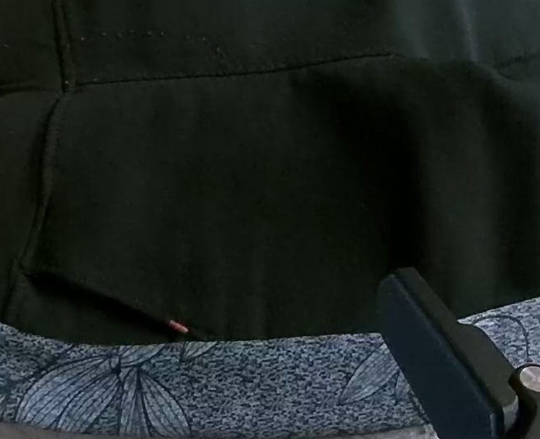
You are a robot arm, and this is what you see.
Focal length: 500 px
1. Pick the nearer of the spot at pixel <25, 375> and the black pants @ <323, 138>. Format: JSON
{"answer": "spot at pixel <25, 375>"}
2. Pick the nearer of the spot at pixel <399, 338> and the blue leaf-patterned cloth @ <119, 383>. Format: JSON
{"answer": "spot at pixel <399, 338>"}
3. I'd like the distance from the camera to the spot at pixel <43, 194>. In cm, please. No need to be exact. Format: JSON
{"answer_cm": 24}
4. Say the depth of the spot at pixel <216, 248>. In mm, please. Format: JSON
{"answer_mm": 245}
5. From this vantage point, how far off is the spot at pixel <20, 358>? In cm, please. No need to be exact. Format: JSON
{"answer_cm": 22}
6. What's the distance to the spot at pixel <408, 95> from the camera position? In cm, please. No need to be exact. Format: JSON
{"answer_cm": 25}
